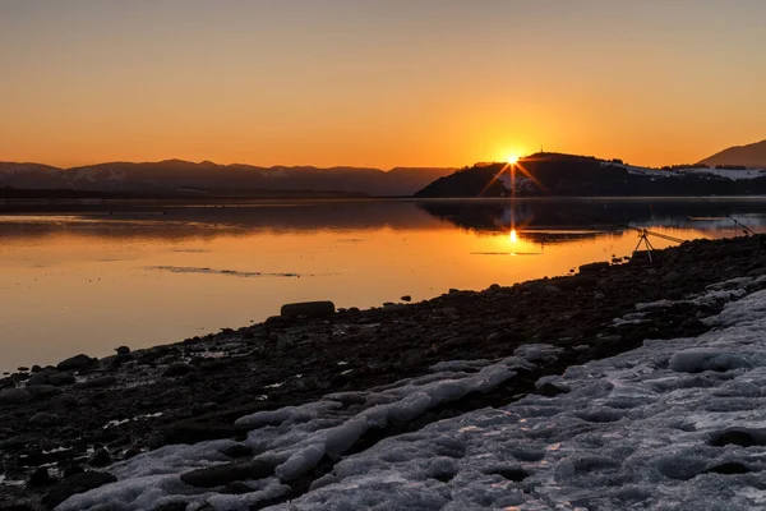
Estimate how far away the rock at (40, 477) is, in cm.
917.2
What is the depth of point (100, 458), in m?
10.05
